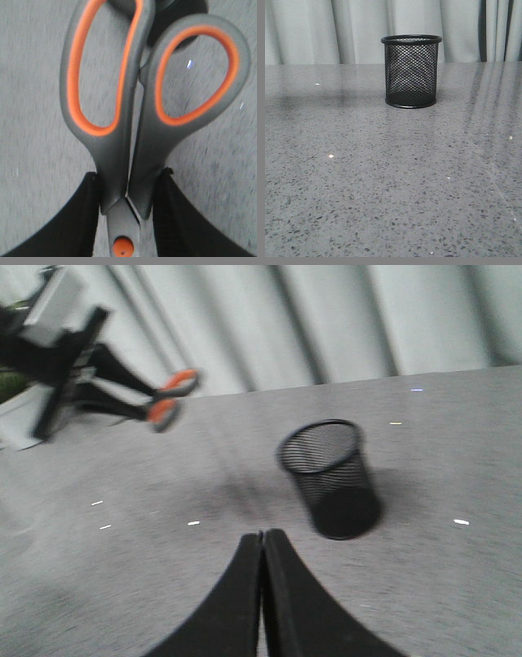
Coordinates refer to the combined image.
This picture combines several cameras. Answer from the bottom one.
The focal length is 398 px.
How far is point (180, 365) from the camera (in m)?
0.85
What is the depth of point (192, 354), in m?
0.82
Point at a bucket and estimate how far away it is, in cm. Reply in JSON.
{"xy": [328, 479], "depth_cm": 36.6}
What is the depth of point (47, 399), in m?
0.38
